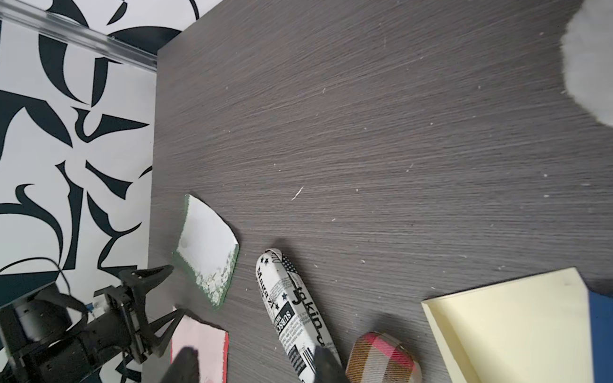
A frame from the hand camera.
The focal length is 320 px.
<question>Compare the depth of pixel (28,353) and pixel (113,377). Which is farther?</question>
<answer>I'd go with pixel (113,377).</answer>
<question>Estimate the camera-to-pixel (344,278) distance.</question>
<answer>Pixel (344,278) sits about 360 millimetres away.</answer>
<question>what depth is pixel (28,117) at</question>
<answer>Looks like 554 millimetres.</answer>
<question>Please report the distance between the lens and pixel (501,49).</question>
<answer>Close to 284 millimetres.</answer>
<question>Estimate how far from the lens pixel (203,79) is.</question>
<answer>Pixel (203,79) sits about 577 millimetres away.</answer>
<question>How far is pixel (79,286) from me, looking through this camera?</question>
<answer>Its depth is about 618 millimetres.</answer>
